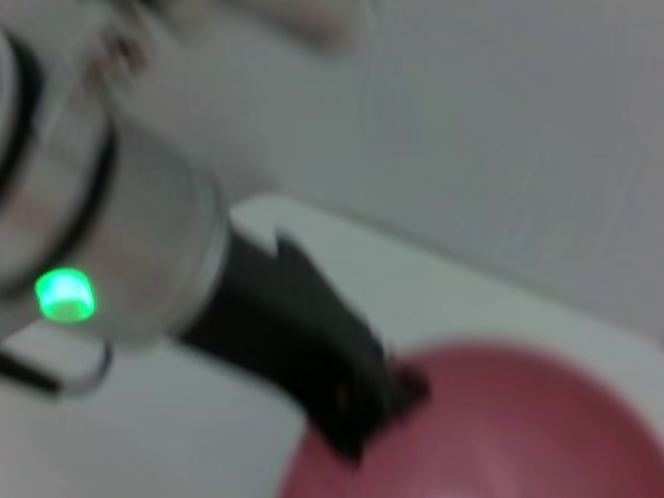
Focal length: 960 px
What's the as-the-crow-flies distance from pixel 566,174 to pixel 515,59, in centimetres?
7.1 centimetres.
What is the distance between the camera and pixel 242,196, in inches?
31.5 inches.
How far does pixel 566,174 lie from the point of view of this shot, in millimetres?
539 millimetres.
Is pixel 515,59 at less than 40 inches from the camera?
Yes.
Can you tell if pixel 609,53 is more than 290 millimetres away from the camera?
Yes.
